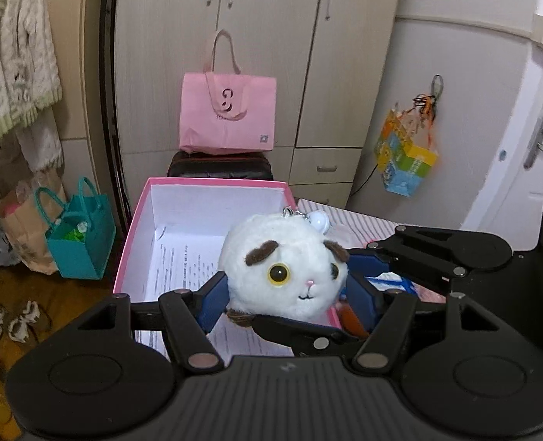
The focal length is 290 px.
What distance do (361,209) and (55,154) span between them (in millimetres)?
1431

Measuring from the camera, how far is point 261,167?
3.200 feet

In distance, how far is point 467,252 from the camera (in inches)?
5.84

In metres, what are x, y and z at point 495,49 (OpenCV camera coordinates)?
(0.624, -0.477, 0.515)

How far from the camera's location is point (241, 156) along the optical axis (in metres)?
0.998

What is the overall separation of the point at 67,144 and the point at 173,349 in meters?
1.280

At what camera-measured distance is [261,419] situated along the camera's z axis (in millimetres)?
45

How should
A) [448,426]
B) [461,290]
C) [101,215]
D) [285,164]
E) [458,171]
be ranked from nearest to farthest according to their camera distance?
1. [448,426]
2. [461,290]
3. [458,171]
4. [101,215]
5. [285,164]

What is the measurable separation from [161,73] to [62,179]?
0.678m

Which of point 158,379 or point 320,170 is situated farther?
point 320,170

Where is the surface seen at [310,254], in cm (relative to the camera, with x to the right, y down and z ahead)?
(2.0, 1.7, 14.8)

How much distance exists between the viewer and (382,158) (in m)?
0.986

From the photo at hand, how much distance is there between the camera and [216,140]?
2.951 feet

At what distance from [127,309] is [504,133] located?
0.858 metres

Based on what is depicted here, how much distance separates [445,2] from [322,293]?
1.103 meters

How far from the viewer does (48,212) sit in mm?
848

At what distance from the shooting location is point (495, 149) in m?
0.596

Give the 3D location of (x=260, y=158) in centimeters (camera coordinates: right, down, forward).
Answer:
(-3.9, -22.1, 101.6)

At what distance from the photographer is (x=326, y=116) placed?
112.4 centimetres

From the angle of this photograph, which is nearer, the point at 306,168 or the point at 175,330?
the point at 175,330

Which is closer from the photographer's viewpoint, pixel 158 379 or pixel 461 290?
pixel 158 379

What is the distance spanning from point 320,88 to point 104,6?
0.833m

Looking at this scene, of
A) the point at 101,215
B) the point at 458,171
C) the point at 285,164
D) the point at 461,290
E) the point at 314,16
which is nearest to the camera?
the point at 461,290
